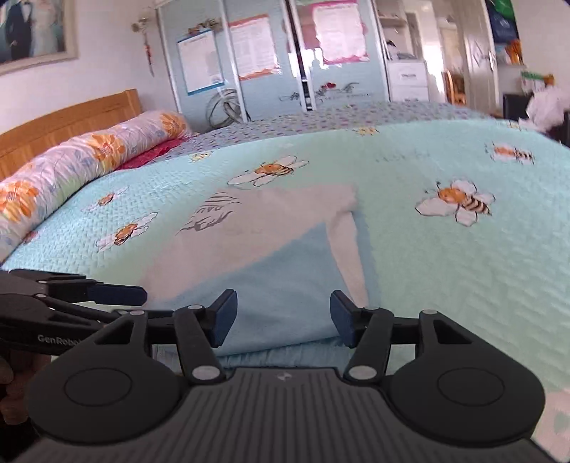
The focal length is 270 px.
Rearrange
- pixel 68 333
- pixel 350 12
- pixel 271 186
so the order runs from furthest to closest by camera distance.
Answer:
pixel 350 12
pixel 271 186
pixel 68 333

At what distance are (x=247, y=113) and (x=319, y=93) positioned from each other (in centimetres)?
72.2

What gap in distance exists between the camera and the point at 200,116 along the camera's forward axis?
8.107 feet

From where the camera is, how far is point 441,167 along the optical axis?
1.368ft

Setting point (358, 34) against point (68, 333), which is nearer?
point (68, 333)

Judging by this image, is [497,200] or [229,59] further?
[229,59]

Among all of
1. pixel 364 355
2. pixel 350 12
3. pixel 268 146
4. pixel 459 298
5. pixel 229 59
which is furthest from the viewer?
pixel 229 59

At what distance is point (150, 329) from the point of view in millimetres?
78

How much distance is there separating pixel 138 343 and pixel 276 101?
8.487ft

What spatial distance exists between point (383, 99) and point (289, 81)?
2.872ft

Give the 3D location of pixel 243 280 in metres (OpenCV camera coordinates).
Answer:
(-0.037, 0.041, 0.224)

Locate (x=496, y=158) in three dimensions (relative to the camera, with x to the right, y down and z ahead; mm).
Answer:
(441, -156, 413)

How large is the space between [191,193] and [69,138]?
4.218ft

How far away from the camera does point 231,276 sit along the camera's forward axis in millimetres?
230

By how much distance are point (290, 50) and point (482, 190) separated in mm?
2349

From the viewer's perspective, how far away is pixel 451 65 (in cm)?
354.2

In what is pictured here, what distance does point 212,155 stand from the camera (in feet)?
2.859

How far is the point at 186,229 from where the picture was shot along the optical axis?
325mm

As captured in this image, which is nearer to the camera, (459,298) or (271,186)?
(459,298)

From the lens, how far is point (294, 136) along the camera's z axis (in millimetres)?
861

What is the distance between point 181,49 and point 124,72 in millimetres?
779

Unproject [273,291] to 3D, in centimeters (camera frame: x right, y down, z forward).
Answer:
(-1.0, 4.7, 21.1)

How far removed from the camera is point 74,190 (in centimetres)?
83.1
